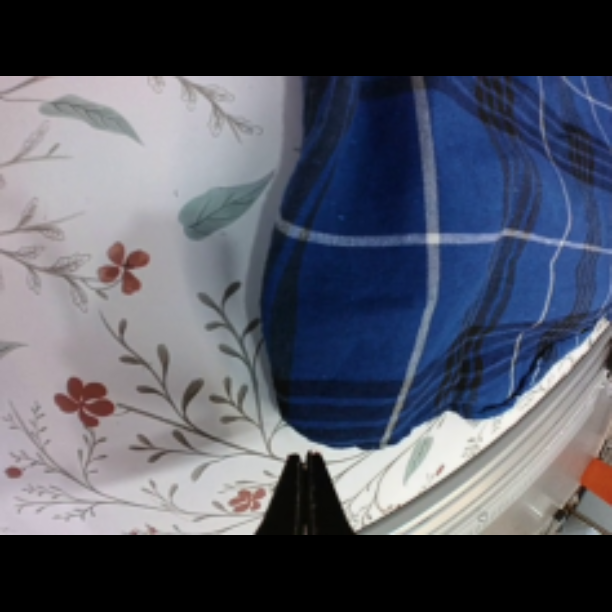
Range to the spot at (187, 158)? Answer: 83mm
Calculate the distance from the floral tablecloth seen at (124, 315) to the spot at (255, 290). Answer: 41mm
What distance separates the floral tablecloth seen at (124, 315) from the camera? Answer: 86mm
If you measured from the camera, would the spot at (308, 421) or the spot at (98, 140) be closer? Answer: the spot at (98, 140)
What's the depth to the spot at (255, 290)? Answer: 101mm
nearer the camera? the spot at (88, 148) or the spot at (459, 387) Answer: the spot at (88, 148)
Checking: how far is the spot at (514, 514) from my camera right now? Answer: 288mm
